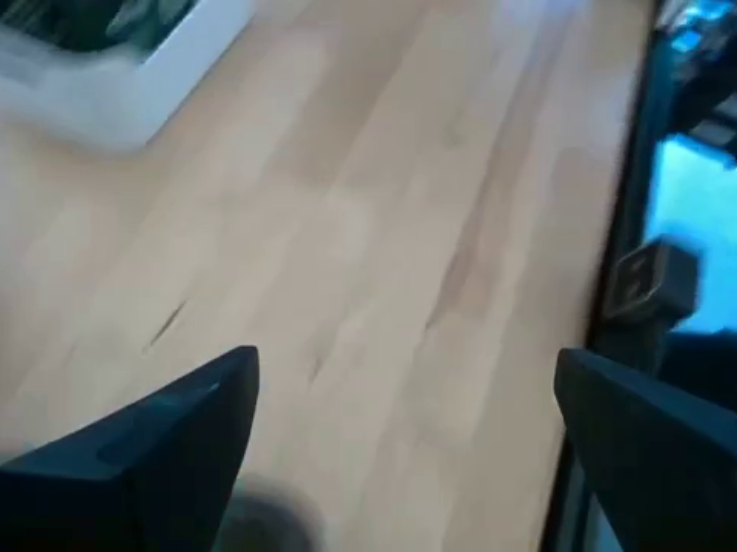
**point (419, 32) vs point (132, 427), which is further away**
point (419, 32)

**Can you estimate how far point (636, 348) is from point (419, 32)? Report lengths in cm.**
29.7

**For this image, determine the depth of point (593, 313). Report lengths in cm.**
32.9

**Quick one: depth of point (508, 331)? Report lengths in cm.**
31.3

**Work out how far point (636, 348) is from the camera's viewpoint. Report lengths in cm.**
29.0

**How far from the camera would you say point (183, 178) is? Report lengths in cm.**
32.0

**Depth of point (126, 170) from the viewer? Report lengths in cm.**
31.6

